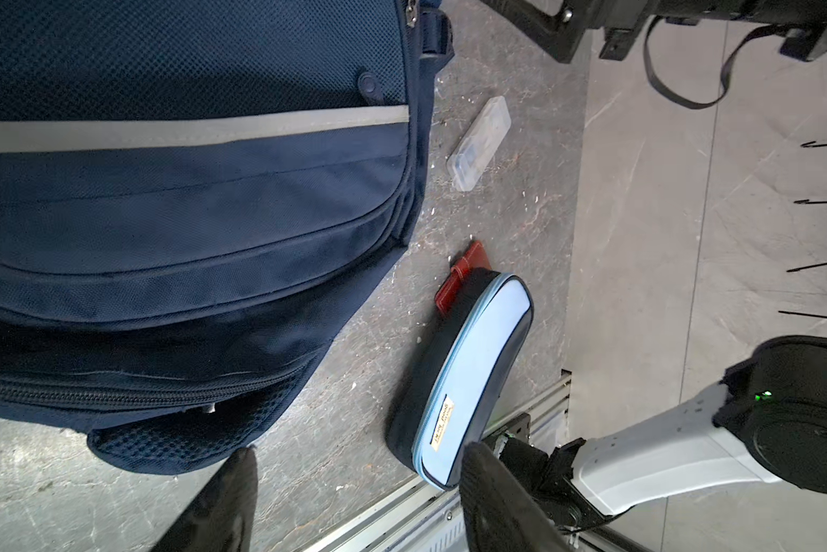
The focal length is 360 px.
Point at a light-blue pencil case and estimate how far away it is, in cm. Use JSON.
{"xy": [472, 360], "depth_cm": 39.5}
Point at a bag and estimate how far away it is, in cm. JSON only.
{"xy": [126, 193], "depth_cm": 14.7}
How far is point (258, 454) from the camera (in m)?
0.278
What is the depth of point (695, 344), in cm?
62.5
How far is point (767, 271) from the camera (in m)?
0.559
